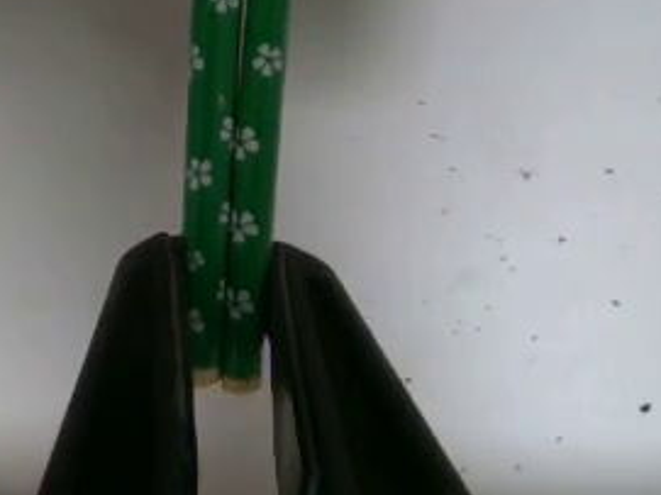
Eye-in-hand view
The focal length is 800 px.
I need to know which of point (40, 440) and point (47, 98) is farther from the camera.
point (40, 440)

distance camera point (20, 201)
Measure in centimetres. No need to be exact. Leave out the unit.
15

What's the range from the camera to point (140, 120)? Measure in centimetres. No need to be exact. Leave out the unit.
15

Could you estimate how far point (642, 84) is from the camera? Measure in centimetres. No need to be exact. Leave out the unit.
16

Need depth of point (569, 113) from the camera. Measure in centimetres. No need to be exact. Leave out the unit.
16

